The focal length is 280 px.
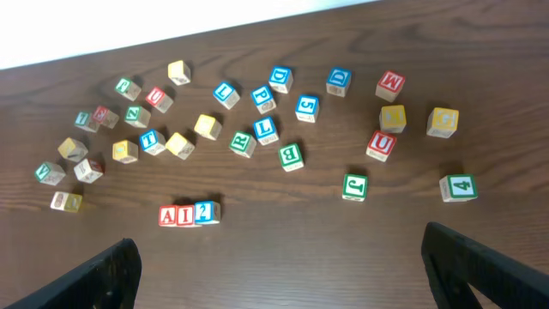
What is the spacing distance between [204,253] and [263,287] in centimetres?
10.4

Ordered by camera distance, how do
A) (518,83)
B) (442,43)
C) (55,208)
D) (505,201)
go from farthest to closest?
1. (55,208)
2. (442,43)
3. (518,83)
4. (505,201)

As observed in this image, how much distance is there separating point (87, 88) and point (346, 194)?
22.81 inches

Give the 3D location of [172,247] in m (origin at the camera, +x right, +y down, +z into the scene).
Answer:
(-0.157, 0.150, 0.440)

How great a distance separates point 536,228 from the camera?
34.1cm

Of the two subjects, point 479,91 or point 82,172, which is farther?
point 82,172

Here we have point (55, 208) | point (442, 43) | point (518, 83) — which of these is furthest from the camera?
point (55, 208)

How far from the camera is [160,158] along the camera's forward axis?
1.629 feet

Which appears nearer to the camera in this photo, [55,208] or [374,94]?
[374,94]

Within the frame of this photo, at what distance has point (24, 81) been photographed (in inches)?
25.64

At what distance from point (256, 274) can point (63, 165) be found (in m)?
0.44

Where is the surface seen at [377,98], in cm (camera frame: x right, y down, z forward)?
(16.7, -8.6, 43.9)

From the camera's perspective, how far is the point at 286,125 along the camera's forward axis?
1.512 feet

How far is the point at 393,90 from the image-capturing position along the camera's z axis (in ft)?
1.33

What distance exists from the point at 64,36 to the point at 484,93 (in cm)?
79.2

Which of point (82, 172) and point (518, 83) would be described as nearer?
point (518, 83)

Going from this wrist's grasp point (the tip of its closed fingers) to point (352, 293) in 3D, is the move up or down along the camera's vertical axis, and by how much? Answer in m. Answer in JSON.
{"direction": "down", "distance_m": 0.150}

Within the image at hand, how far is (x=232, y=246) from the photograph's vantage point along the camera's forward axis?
41.9cm

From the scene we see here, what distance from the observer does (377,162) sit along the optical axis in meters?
0.41

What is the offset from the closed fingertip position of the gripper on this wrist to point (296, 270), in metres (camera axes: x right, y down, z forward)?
(0.035, 0.130, 0.293)

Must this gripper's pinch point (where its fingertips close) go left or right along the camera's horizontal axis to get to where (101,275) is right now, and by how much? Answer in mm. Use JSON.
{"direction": "left", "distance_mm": 47}

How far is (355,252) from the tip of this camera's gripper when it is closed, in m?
0.32

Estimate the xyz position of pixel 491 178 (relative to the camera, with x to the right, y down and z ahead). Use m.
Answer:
(0.294, 0.034, 0.369)

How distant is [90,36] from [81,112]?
16.3 cm

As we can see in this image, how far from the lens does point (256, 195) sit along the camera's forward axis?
17.14 inches

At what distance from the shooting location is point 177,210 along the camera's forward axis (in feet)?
1.39
